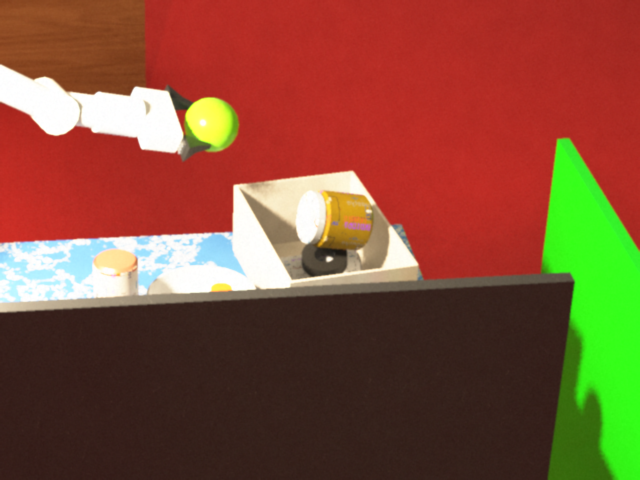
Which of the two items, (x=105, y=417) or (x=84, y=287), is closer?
(x=105, y=417)

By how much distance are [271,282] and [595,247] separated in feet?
1.707

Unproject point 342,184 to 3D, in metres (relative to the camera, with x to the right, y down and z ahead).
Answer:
(0.037, -0.090, 2.770)

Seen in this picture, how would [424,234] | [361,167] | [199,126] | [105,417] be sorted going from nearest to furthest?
[105,417] < [199,126] < [424,234] < [361,167]

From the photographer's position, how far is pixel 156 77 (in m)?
5.289

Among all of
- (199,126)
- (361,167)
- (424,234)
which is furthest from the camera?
(361,167)

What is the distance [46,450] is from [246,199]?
32.97 inches

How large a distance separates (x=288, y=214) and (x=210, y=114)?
26.6 centimetres

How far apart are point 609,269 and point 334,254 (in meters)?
0.423

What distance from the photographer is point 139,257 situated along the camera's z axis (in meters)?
2.741

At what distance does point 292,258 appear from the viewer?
8.692ft

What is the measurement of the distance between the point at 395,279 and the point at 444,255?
1.924 metres

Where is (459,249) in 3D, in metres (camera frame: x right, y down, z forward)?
(0.366, 0.025, 4.467)

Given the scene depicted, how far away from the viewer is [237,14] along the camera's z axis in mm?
5736

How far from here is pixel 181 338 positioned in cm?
192.5

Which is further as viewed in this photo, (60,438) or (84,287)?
(84,287)

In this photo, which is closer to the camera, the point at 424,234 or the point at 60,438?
the point at 60,438

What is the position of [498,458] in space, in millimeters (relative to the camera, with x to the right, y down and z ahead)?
(219, 268, 2091)

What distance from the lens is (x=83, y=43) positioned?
16.504 ft

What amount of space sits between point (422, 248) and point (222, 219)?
1.778 feet

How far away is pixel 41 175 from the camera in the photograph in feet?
15.483

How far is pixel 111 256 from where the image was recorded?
2.507 m

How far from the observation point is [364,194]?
8.898 feet
